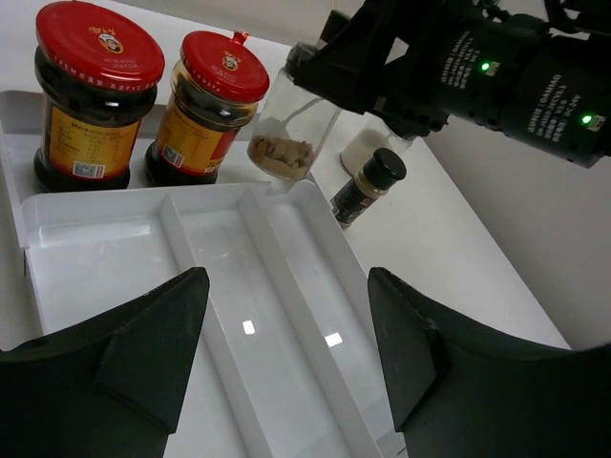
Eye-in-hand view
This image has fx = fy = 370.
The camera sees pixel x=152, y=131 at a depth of 363 millimeters.
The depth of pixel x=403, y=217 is 535 millimeters.
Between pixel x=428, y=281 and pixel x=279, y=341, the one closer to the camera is pixel x=279, y=341.
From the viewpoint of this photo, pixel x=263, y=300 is 331 millimeters away.
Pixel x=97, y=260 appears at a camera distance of 274 millimeters.
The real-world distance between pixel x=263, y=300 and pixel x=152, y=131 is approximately 198 millimeters.
